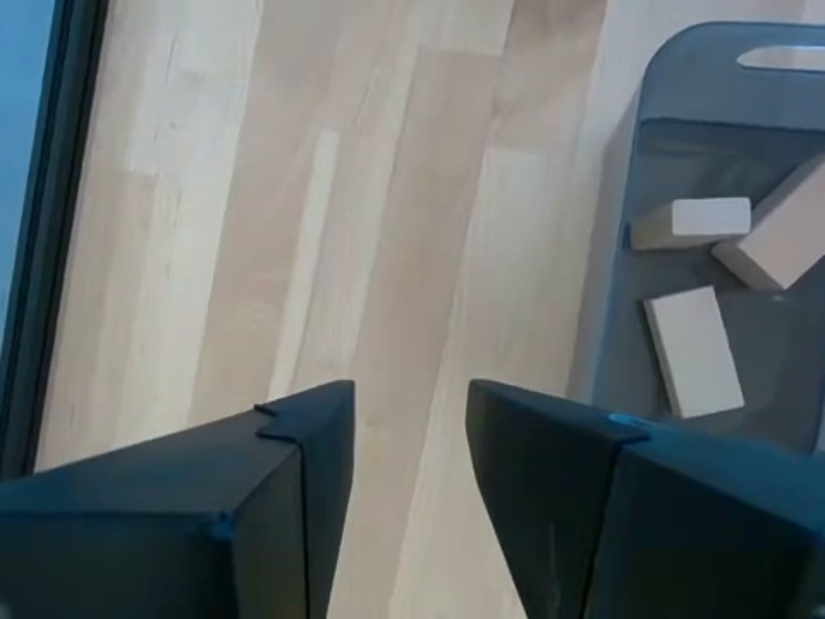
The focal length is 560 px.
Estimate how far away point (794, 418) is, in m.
0.28
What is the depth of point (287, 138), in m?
0.33
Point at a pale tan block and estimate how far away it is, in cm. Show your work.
Position in the image: (684, 315)
Endpoints: (677, 292), (710, 412)
Size in pixels = sqrt((710 - 677)^2 + (412 - 292)^2) = 124 px
True size: about 6.1 cm
Depth = focal length * true size / size in pixels = 560 * 6.1 / 124 = 27.5 cm
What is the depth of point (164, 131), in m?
0.34
